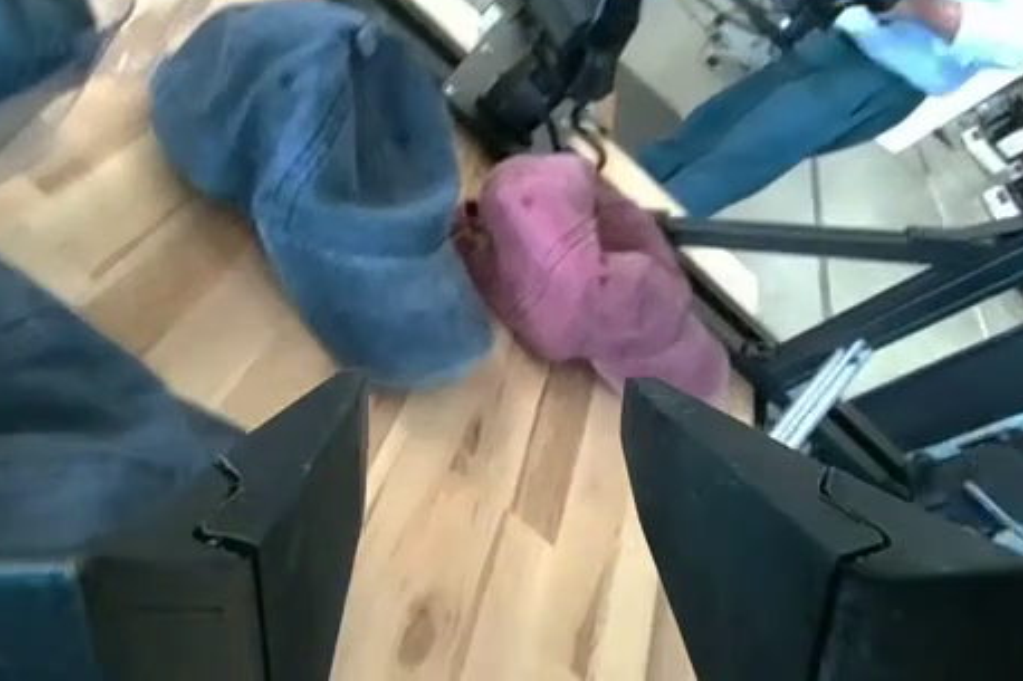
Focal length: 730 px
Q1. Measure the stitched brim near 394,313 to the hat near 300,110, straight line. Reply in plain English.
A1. 12.9 centimetres or so.

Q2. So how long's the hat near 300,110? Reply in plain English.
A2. It comes to about 26.6 centimetres.

